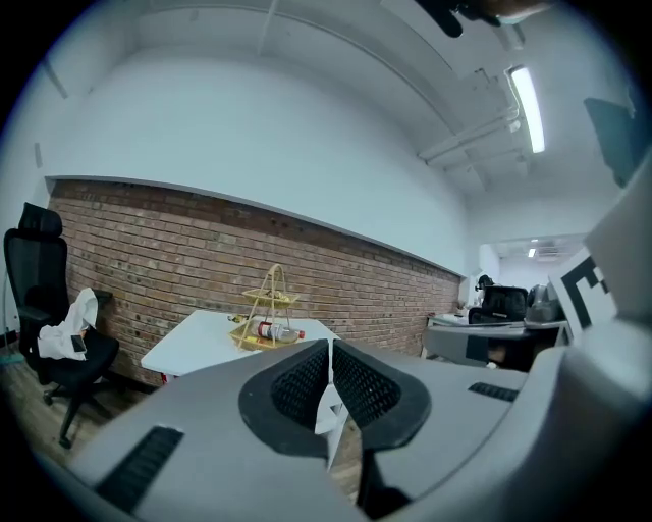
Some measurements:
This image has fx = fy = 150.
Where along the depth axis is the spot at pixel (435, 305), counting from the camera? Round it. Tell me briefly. About 6 ft from the camera.
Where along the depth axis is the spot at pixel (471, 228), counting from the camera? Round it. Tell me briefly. About 8 ft from the camera.
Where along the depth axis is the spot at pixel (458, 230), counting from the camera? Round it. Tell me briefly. About 7 ft from the camera.
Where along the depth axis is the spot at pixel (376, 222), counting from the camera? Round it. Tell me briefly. About 4 ft from the camera.
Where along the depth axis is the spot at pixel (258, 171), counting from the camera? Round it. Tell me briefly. About 3 ft from the camera.
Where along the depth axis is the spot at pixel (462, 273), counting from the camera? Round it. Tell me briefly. About 7 ft from the camera.
